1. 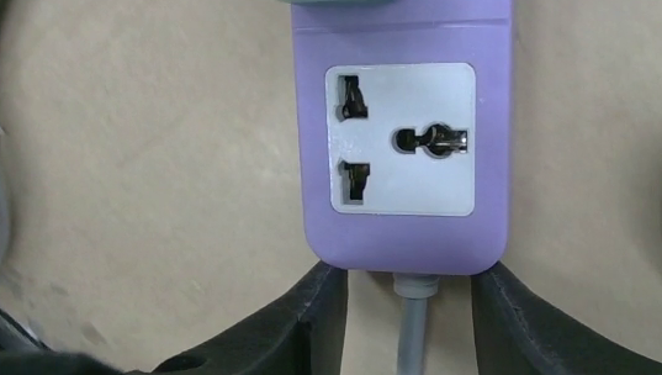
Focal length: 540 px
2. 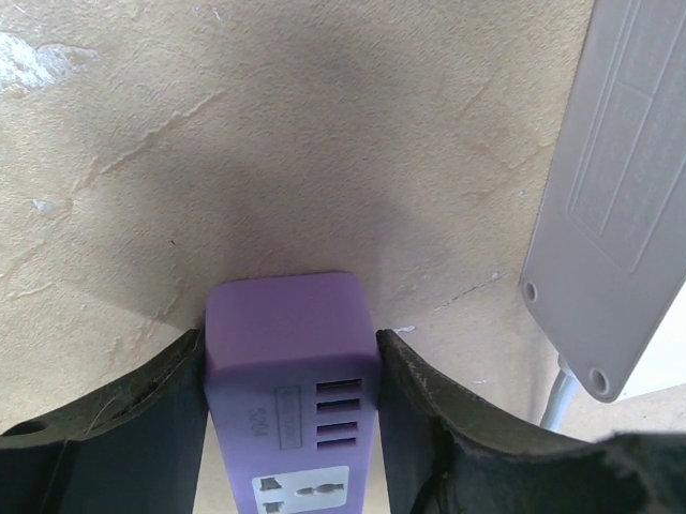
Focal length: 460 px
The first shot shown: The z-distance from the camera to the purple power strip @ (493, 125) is 10.2 centimetres.
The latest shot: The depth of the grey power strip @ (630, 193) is 10.6 centimetres.
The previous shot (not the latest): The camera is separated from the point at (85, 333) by 20.4 centimetres.
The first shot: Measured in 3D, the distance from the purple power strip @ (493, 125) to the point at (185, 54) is 10.3 centimetres.
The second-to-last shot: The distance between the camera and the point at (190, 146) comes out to 17.4 centimetres.
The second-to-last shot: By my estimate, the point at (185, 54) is 16.9 centimetres from the camera.
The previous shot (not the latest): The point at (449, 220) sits 10.9 centimetres from the camera.
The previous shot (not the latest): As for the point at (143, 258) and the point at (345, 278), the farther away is the point at (143, 258).
